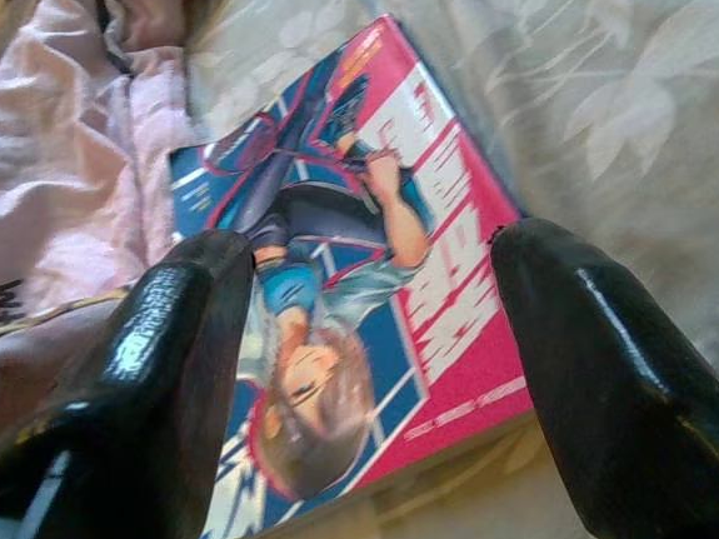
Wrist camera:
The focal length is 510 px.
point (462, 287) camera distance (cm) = 16.3
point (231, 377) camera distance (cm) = 8.8
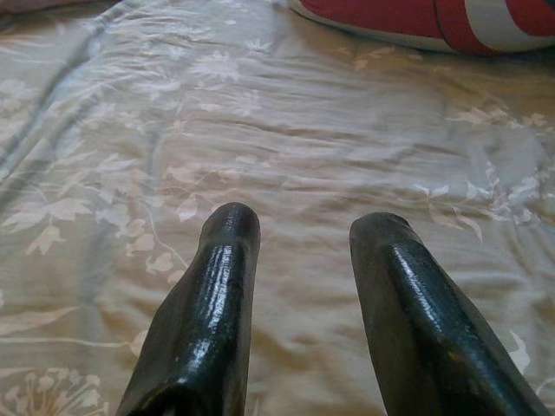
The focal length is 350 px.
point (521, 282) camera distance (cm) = 34.9
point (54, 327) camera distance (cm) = 26.5
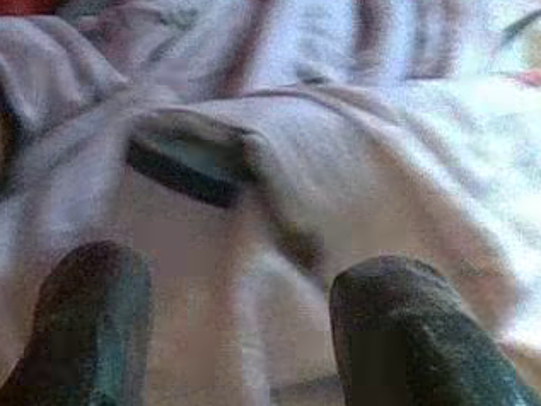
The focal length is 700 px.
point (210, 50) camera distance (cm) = 31.5
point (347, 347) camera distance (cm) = 9.7
